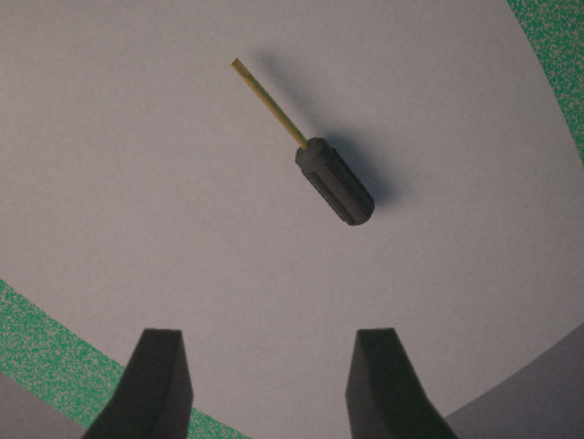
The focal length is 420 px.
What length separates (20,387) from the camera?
1251mm

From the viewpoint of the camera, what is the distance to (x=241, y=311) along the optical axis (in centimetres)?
28.5

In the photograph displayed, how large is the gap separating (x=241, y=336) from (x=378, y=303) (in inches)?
3.98

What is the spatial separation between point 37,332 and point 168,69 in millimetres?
232

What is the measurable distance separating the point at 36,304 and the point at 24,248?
5.1 centimetres

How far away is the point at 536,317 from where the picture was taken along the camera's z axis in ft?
1.074

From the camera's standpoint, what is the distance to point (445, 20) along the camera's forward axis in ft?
0.658

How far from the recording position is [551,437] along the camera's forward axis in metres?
1.868

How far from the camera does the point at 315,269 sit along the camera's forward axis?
0.897 ft

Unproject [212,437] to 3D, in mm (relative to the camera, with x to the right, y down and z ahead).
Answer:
(-75, 211, 368)

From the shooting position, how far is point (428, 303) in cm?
30.0

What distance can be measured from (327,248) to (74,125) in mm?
169

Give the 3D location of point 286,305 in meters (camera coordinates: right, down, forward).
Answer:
(-0.003, 0.059, 0.287)

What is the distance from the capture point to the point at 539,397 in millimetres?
1586
